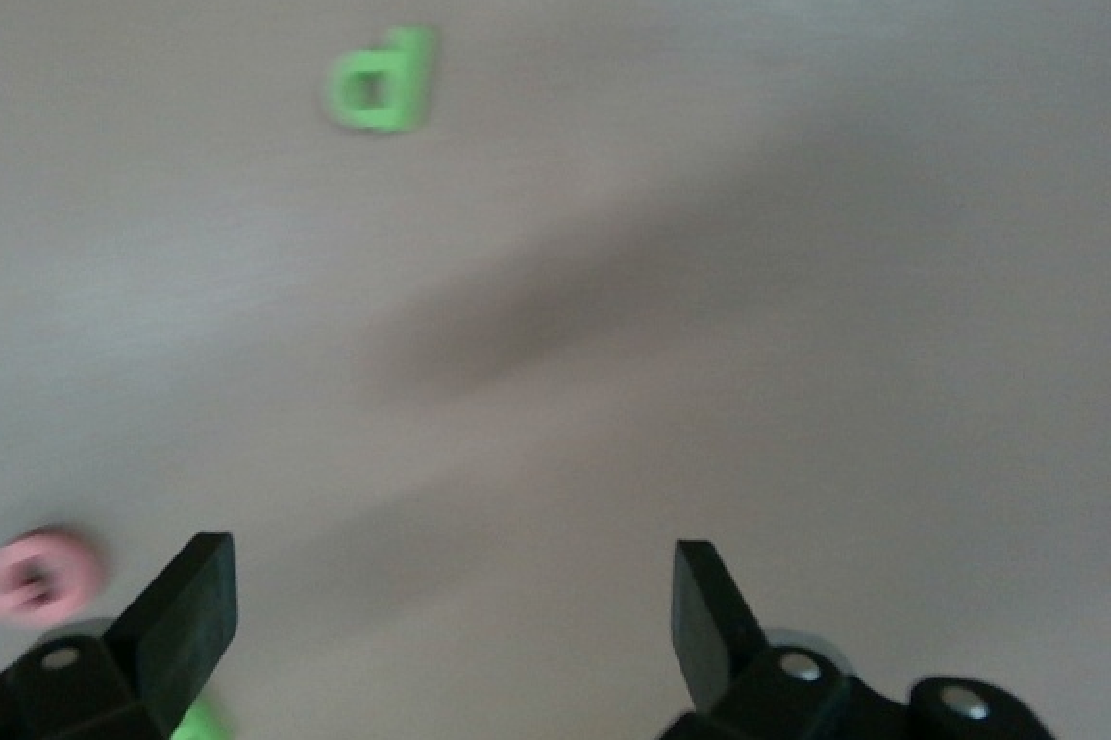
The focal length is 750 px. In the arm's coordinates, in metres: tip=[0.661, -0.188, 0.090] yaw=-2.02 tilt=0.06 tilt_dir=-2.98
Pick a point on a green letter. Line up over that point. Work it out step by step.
Green letter: at (381, 81)
Where the gripper would land: (462, 432)
Offset right in the picture: about -0.023 m
Offset up in the picture: about 0.120 m
Picture right, in the arm's axes = (cos(yaw), sin(yaw)) = (cos(-2.02), sin(-2.02)) = (-0.434, -0.901)
Picture up, in the arm's axes = (-sin(yaw), cos(yaw)) = (0.901, -0.434)
Move = offset right * picture right + offset up * picture up = -0.023 * (-0.434, -0.901) + 0.120 * (0.901, -0.434) = (0.118, -0.031) m
Goal = tip + move = (0.661, -0.188) + (0.118, -0.031) = (0.779, -0.219) m
Distance to move = sqrt(0.118^2 + (-0.031)^2) = 0.122 m
Lined up before the move (within 0.02 m)? 0.122 >= 0.02, so no
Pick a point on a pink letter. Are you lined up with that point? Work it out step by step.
Pink letter: at (35, 575)
Where the gripper would land: (462, 432)
Offset right in the picture: about -0.154 m
Offset up in the picture: about -0.049 m
Picture right, in the arm's axes = (cos(yaw), sin(yaw)) = (cos(-2.02), sin(-2.02)) = (-0.434, -0.901)
Picture up, in the arm's axes = (-sin(yaw), cos(yaw)) = (0.901, -0.434)
Move = offset right * picture right + offset up * picture up = -0.154 * (-0.434, -0.901) + (-0.049) * (0.901, -0.434) = (0.023, 0.160) m
Goal = tip + move = (0.661, -0.188) + (0.023, 0.160) = (0.684, -0.028) m
Distance to move = sqrt(0.023^2 + 0.160^2) = 0.162 m
Lined up (within 0.02 m)? 0.162 >= 0.02, so no
